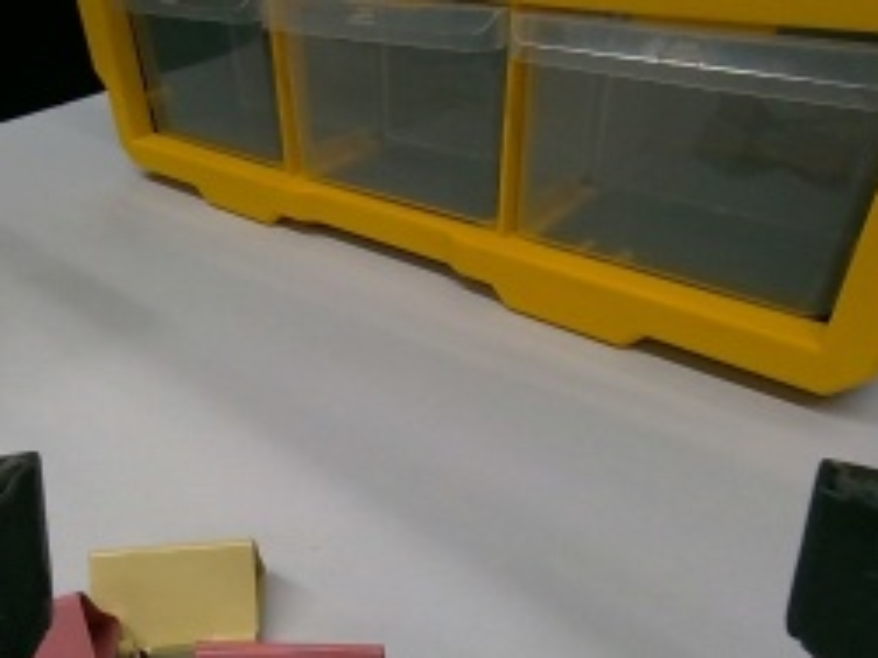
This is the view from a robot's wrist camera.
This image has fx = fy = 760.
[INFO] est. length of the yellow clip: 39 mm
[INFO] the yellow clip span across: 26 mm
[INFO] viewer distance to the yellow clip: 186 mm
